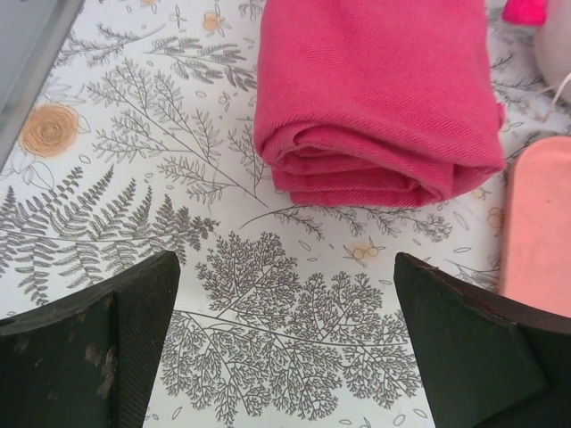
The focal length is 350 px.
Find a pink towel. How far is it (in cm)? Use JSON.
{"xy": [379, 113], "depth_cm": 15.6}
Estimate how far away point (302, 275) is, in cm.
21.1
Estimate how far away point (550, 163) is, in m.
0.227
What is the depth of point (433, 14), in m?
0.181
